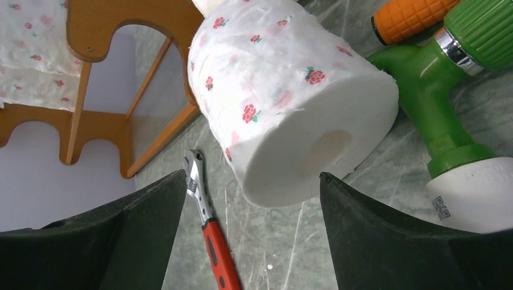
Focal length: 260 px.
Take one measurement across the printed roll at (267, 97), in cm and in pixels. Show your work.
True size ~ 15.1 cm
Opposite edges: (193, 39), (356, 167)
Apparent size = sqrt((356 - 193)**2 + (167 - 39)**2) = 207 px
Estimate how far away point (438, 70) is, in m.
0.133
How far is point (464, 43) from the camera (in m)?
0.120
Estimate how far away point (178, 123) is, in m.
0.425
